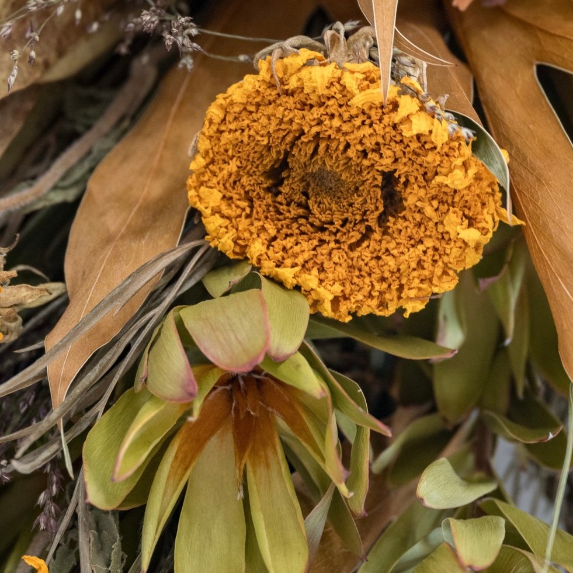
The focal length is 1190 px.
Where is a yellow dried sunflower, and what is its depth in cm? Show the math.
Pixel: (343, 185)
Endpoints: (203, 127), (482, 248)
Size in pixels = sqrt((482 - 203)^2 + (248 - 127)^2) = 304 px
True size: about 5.7 cm
Distance from the camera = focal length * true size / size in pixels = 1190 * 5.7 / 304 = 22.3 cm
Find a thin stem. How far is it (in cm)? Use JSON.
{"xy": [559, 495], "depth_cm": 21.0}
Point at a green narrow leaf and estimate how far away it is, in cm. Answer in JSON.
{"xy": [276, 509], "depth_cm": 22.1}
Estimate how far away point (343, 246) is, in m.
0.226
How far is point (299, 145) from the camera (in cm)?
22.4
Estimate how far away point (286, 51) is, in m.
0.221
